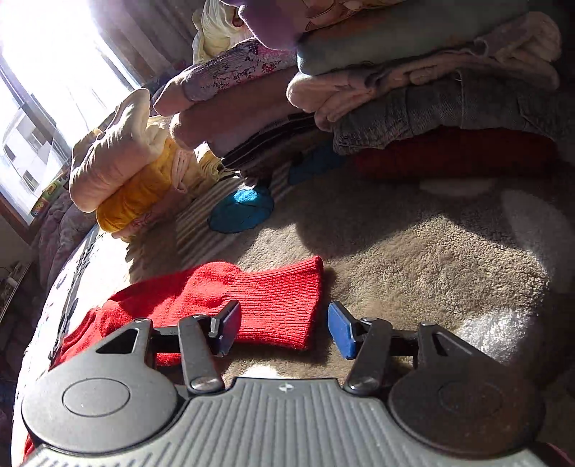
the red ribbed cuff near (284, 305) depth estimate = 17.4 centimetres
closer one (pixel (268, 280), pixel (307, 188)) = Pixel (268, 280)
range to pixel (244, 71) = 25.0 centimetres
